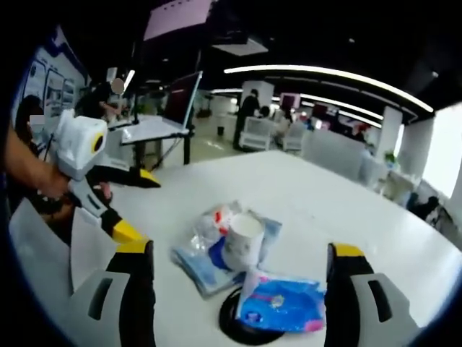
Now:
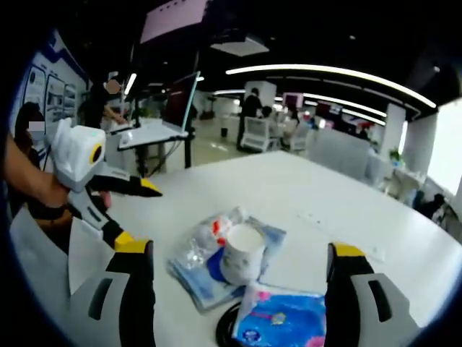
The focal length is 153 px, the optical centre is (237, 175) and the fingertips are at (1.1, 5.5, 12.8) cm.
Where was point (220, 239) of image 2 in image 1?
[221, 229]
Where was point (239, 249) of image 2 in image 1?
[241, 234]
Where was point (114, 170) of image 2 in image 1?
[114, 160]
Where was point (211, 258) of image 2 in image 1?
[212, 247]
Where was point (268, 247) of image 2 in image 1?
[266, 237]
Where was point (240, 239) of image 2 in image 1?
[241, 226]
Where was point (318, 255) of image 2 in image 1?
[314, 247]
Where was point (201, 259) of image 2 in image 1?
[203, 248]
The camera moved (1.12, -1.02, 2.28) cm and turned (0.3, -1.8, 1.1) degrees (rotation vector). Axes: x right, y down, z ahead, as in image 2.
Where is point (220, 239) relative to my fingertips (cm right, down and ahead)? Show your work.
Match in image 1: (221, 229)
Lens distortion: too large to triangulate
Depth by eye ≈ 24.1 cm
Right of the camera ≈ -2.9 cm
Down from the camera ≈ 10.7 cm
From the fingertips = (right, down, depth) − fingertips = (-2.9, 10.7, 24.1) − (1.1, 5.5, 12.8) = (-4.0, 5.2, 11.3) cm
Between the fingers? no
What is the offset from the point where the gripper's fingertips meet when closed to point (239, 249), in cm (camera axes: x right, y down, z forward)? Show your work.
Match in image 1: (241, 234)
Lens distortion: too large to triangulate
Depth by eye ≈ 17.3 cm
Right of the camera ≈ 0.2 cm
Down from the camera ≈ 9.0 cm
From the fingertips = (right, down, depth) − fingertips = (0.2, 9.0, 17.3) − (1.1, 5.5, 12.8) = (-0.9, 3.5, 4.5) cm
Between the fingers? no
